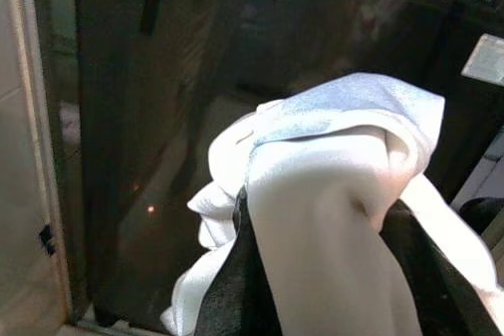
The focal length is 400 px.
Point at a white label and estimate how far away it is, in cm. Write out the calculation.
Position in the image: (495, 60)
Endpoints: (489, 82), (502, 39)
Size in the image = sqrt((502 - 489)^2 + (82 - 39)^2) = 45 px
Physical size: about 5.0 cm
Distance = focal length * physical size / size in the image = 400 * 5.0 / 45 = 44.4 cm
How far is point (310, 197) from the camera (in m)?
0.060
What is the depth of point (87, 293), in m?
0.826
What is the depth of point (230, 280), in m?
0.065
